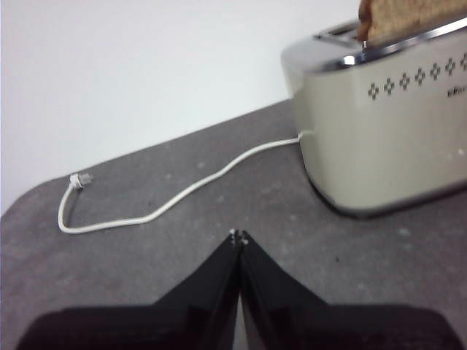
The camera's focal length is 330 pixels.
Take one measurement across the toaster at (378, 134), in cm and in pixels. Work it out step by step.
True size ≈ 16.6 cm
Edge pixels: (374, 40), (383, 211)
Size in the image = √((383 − 374)² + (211 − 40)²) = 171 px
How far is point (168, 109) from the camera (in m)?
0.75
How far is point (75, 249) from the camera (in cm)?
48.7
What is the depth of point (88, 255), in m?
0.46
